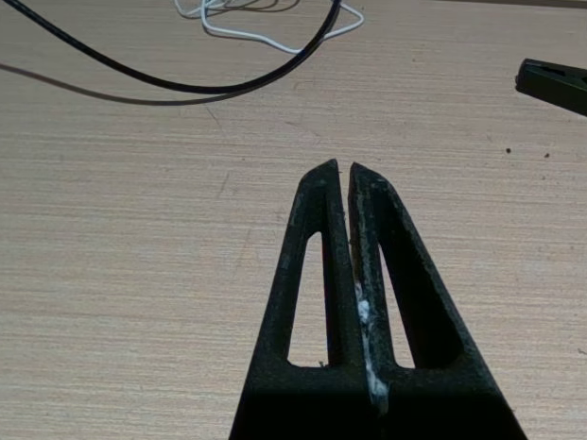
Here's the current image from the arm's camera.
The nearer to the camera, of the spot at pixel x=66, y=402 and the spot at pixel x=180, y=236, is the spot at pixel x=66, y=402.
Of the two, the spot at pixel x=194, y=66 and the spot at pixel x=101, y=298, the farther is the spot at pixel x=194, y=66.
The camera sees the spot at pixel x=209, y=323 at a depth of 34.1 cm.
